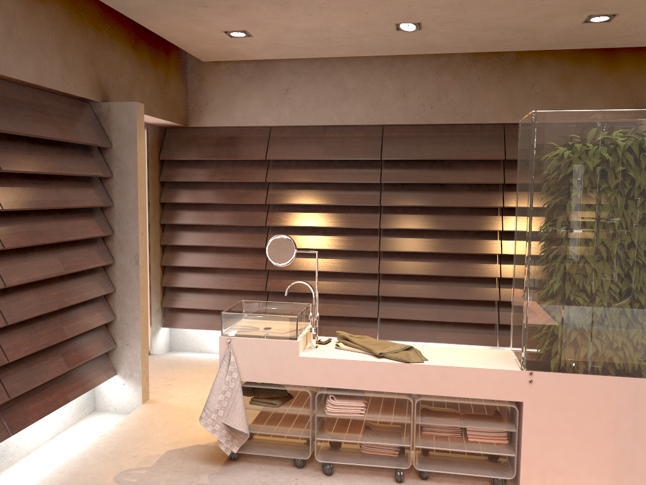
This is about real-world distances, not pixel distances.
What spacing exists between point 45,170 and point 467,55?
322cm

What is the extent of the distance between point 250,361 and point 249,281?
6.86 ft

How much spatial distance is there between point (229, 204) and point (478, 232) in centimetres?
216

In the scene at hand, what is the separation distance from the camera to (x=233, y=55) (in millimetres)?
4402

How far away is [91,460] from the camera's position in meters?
2.98

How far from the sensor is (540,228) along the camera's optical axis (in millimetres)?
2563

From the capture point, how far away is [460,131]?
4.59 metres

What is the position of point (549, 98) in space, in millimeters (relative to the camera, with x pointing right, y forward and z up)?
(1779, 4400, 1134)

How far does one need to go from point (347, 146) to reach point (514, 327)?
7.72 feet

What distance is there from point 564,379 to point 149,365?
10.7ft

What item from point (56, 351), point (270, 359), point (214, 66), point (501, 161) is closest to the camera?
point (270, 359)

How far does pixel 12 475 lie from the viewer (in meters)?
2.96

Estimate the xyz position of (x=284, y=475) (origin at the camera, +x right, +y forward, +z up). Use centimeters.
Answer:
(-19, 285, -118)

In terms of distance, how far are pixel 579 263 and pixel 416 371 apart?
908mm

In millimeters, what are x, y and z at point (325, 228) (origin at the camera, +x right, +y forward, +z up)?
(19, 4827, 117)

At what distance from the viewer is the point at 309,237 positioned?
190 inches

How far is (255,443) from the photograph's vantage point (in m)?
3.04

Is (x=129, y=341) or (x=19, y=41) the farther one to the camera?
(x=129, y=341)

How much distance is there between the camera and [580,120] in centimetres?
249

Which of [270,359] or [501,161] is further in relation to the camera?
[501,161]

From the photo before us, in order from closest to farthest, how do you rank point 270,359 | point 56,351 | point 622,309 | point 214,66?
point 622,309 < point 270,359 < point 56,351 < point 214,66

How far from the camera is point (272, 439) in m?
3.09

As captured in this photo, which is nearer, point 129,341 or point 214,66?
point 129,341
